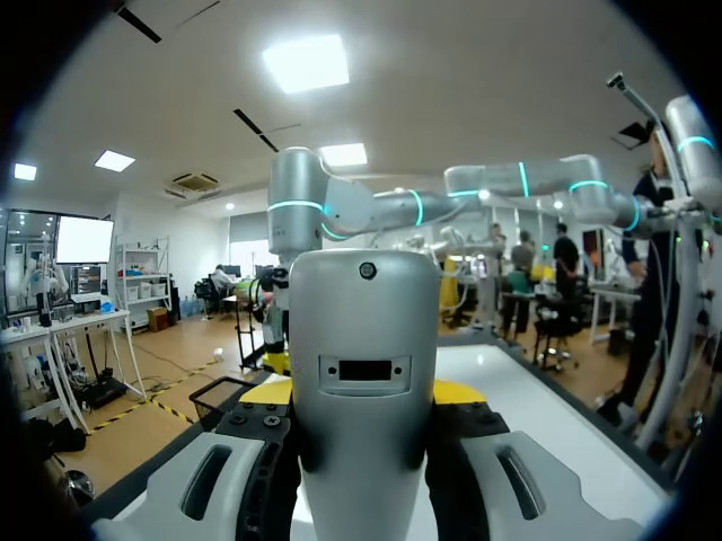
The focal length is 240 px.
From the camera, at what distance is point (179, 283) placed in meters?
3.908

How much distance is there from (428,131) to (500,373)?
2.861m

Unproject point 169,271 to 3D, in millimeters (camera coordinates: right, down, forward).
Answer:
(-4024, -159, 3665)

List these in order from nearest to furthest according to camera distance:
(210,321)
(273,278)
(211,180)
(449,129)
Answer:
1. (273,278)
2. (449,129)
3. (211,180)
4. (210,321)

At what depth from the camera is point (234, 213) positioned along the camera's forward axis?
4.878 metres

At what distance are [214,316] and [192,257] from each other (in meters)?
1.421

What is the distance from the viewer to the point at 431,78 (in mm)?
1483

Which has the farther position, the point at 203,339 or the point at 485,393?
the point at 203,339

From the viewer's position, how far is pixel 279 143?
256.9 centimetres

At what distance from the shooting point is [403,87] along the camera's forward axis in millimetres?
1655

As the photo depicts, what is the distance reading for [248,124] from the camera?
1982 millimetres

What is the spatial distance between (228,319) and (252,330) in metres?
2.708

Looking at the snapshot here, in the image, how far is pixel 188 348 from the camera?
2421 mm

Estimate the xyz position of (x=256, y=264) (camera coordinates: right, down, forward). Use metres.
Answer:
(-2.524, -0.333, 5.078)

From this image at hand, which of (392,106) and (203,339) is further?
(203,339)

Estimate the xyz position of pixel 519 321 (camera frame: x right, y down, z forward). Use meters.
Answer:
(1.962, 0.553, 2.591)

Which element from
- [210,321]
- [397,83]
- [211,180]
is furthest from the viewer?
[210,321]

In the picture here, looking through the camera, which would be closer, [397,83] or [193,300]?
[397,83]

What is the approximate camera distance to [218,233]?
195.79 inches

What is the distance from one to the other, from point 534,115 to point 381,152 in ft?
7.035

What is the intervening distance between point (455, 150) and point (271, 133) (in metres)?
2.440

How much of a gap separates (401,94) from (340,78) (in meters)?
0.638

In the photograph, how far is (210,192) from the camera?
3714 mm
